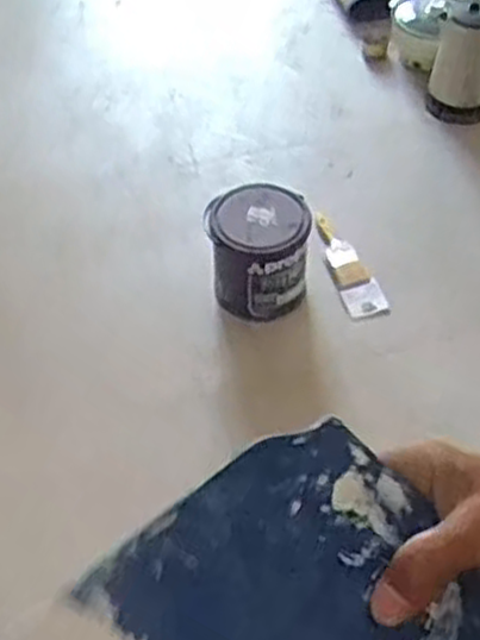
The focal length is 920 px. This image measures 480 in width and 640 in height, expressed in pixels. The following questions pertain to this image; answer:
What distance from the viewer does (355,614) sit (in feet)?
1.156

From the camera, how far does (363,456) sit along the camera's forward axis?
36.8 cm

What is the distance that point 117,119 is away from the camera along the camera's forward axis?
204.7cm

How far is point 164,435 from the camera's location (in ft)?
5.673

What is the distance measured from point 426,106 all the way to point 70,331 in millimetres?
975

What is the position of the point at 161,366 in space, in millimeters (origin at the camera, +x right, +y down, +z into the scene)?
(-151, 89, 1777)

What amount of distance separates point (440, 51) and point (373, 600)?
6.008ft

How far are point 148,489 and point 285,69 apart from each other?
114.2cm

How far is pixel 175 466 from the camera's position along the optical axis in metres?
1.702

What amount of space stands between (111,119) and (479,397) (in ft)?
3.272

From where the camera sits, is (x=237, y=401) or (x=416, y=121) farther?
(x=416, y=121)

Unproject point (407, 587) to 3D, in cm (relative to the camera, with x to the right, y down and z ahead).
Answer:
(6.2, 9.7, 34.3)

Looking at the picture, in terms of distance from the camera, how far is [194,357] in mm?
1786

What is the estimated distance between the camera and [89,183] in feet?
6.588

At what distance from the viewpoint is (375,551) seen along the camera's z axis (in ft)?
1.185

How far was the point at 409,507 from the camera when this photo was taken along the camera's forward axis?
1.216 ft

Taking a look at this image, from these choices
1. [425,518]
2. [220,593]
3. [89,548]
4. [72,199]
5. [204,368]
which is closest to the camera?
[220,593]

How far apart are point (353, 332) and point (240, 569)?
1.396 metres

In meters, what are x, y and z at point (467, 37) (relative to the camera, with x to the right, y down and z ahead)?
(0.495, -0.615, 1.950)

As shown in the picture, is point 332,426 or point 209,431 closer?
point 332,426

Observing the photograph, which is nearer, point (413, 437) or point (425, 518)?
point (425, 518)

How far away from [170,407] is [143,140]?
649 mm

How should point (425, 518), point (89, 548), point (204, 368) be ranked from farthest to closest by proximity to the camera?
point (204, 368) → point (89, 548) → point (425, 518)
